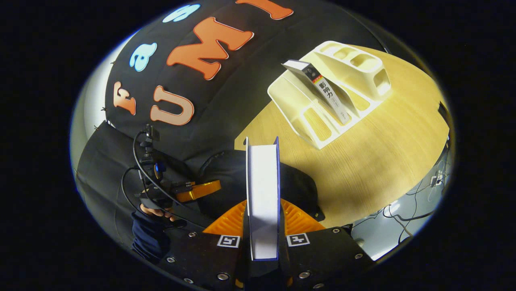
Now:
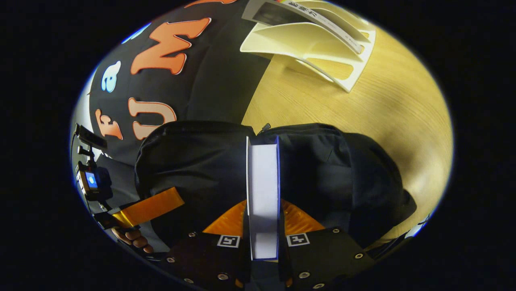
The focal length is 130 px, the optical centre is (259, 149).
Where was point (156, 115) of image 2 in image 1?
[176, 106]
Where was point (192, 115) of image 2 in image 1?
[206, 115]
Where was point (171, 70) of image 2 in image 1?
[204, 74]
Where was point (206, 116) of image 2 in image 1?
[218, 119]
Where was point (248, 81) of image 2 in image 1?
[261, 101]
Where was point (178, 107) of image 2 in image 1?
[198, 106]
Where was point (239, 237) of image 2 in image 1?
on the gripper
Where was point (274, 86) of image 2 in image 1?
[279, 117]
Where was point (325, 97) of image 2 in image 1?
[305, 145]
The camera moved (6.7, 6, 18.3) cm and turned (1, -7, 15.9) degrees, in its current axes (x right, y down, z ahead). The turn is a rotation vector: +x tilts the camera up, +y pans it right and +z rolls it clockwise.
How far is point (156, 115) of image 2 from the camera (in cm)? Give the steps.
Same point in image 1: (176, 106)
Lens distortion: too large to triangulate
Depth ≈ 49.5 cm
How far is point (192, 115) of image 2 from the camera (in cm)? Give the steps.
Same point in image 1: (206, 115)
Lens distortion: too large to triangulate
Depth ≈ 59.0 cm
